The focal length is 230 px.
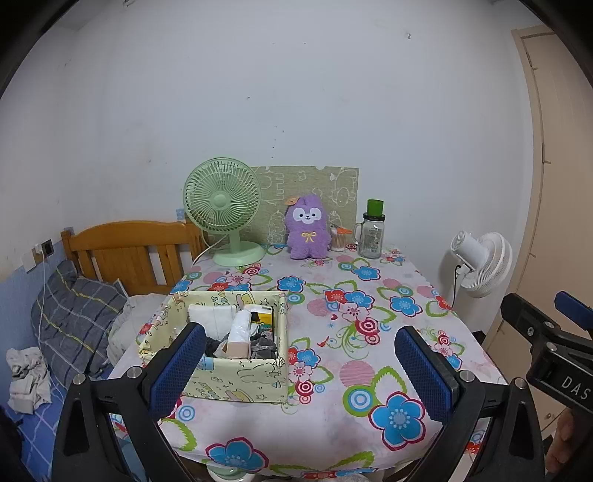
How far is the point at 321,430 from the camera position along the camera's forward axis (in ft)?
0.77

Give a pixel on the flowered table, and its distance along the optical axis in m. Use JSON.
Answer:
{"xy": [334, 419], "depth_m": 0.249}

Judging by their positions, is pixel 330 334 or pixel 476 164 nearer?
pixel 330 334

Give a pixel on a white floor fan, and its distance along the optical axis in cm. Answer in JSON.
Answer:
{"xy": [482, 263], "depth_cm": 68.1}

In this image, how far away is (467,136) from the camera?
66.0 centimetres

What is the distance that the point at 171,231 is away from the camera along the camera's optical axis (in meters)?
0.77

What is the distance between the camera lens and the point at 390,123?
66.7 centimetres

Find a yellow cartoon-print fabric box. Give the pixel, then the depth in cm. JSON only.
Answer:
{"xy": [237, 382], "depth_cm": 24.3}

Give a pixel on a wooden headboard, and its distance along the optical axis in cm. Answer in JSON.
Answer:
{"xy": [130, 252], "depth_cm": 80.3}

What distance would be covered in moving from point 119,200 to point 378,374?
3.543 ft

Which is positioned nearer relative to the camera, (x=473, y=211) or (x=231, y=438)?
(x=231, y=438)

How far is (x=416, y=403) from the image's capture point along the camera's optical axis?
0.829ft

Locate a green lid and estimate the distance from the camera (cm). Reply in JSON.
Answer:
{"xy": [375, 208], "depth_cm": 66.3}

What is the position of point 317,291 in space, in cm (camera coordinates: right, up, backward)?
(4.5, -7.8, -54.7)

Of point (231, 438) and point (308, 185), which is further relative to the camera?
point (308, 185)

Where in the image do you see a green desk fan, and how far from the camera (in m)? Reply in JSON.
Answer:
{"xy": [224, 208], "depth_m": 0.560}

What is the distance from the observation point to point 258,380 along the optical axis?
0.799 feet

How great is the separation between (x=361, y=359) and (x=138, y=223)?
3.006ft

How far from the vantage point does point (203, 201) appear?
548 mm

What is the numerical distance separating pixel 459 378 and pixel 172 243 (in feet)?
3.03

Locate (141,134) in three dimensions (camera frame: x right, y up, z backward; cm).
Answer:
(-61.9, 49.2, -63.6)

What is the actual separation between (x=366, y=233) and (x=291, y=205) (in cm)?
26.5

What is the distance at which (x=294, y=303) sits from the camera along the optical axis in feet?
1.65
